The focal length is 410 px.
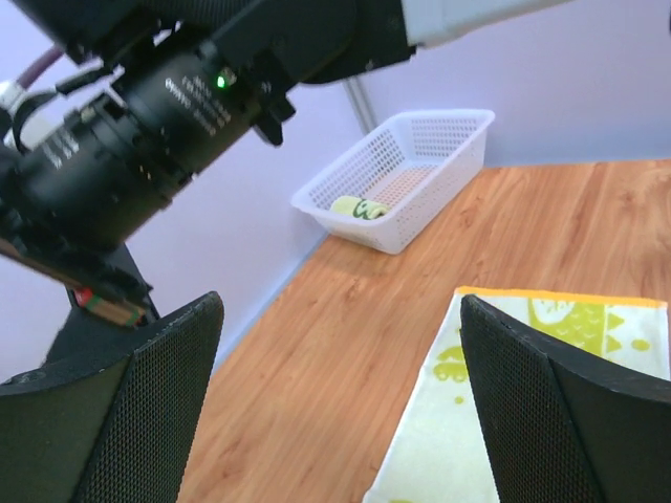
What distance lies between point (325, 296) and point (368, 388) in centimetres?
21.2

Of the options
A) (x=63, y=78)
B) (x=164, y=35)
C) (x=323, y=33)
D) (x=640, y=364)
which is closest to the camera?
(x=323, y=33)

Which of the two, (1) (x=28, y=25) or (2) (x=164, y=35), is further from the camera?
(1) (x=28, y=25)

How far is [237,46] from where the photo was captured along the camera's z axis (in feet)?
0.528

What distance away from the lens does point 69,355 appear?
0.213 meters

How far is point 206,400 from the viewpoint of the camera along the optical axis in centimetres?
62.2

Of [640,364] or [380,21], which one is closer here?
[380,21]

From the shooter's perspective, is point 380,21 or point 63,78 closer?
point 380,21

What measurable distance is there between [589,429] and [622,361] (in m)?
0.433

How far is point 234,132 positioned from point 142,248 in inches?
18.15

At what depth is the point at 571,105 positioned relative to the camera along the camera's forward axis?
2.302ft

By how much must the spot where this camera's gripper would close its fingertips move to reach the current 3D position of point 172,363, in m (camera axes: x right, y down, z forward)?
(-0.043, 0.008, -0.043)

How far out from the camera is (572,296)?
0.502m

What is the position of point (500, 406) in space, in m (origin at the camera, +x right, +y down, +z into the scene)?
(0.043, 0.041, 0.111)

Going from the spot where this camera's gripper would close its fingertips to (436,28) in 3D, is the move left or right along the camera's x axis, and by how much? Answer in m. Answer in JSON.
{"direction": "right", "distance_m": 0.041}

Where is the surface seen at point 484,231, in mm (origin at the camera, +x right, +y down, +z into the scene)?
(230, -38, 661)

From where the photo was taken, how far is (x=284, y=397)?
565mm

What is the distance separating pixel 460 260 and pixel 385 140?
0.384 m

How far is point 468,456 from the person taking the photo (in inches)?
16.10

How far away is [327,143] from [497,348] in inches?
31.50

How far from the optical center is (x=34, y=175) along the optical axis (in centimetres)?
17.3

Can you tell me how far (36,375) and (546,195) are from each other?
0.717m

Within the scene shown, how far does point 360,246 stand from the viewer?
2.521 ft

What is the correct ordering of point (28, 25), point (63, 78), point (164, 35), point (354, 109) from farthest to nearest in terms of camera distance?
1. point (354, 109)
2. point (63, 78)
3. point (28, 25)
4. point (164, 35)

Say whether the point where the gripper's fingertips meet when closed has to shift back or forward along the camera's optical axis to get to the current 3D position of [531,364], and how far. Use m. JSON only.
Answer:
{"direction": "back", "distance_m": 0.055}

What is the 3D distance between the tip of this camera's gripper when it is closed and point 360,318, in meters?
0.481

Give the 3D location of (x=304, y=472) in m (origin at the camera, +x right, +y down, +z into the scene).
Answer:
(-0.044, 0.251, 0.468)
